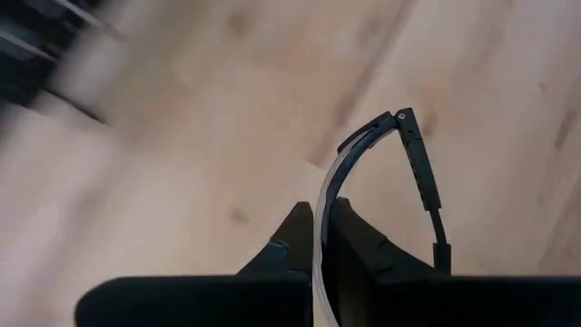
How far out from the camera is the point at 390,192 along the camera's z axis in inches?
7.35

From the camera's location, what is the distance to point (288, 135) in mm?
217

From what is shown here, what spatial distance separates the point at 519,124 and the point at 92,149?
0.33 meters

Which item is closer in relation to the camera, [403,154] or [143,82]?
[403,154]

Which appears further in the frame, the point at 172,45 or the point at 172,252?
the point at 172,45

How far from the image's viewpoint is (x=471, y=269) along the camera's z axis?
0.16 m

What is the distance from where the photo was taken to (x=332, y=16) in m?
0.23

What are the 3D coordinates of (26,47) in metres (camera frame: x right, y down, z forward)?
(-0.227, -0.102, 0.249)

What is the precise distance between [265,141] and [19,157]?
26.3 cm

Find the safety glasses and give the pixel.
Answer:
[419,161]

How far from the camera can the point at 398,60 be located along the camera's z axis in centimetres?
20.8

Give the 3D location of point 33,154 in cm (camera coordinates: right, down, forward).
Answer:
(-25.6, -1.1, 28.7)

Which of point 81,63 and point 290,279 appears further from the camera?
point 81,63

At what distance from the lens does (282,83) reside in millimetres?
230

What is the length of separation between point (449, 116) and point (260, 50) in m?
0.15

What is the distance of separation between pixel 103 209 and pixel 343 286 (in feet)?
0.80

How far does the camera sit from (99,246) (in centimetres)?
23.7

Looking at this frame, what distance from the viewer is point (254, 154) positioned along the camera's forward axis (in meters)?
0.22
